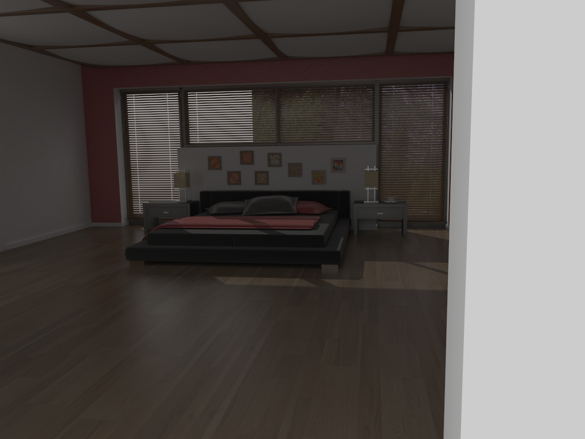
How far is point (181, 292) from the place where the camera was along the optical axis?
4.15m

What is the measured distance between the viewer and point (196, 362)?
2.77 m

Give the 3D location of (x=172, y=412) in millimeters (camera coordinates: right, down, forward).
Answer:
(-532, 853, 2242)

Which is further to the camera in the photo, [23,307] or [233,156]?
[233,156]

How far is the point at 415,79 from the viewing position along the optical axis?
23.2ft

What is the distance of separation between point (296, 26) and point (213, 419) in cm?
387

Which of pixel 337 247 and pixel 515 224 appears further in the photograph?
pixel 337 247

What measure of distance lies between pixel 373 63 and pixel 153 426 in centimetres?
595

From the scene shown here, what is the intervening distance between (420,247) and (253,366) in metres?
3.65

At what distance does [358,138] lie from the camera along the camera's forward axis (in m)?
7.32

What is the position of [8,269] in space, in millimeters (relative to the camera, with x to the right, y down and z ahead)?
(-2837, 500, 5067)

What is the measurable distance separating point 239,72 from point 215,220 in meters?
2.59

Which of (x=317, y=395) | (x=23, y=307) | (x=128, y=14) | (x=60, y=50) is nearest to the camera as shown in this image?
(x=317, y=395)

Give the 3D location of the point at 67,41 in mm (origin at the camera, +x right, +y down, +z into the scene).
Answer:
(-2413, -1905, 5423)

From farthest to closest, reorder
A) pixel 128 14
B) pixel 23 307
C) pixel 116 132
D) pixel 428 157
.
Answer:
pixel 116 132
pixel 428 157
pixel 128 14
pixel 23 307

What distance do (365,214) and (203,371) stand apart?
441cm

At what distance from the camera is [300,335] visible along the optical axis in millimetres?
3143

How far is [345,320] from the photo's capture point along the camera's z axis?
3.41 meters

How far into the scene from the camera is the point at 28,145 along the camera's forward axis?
6.47 m

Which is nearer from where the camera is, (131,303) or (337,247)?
(131,303)

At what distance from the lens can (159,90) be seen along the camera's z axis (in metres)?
7.71

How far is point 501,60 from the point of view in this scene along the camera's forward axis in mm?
817

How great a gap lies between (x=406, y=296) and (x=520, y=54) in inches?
129
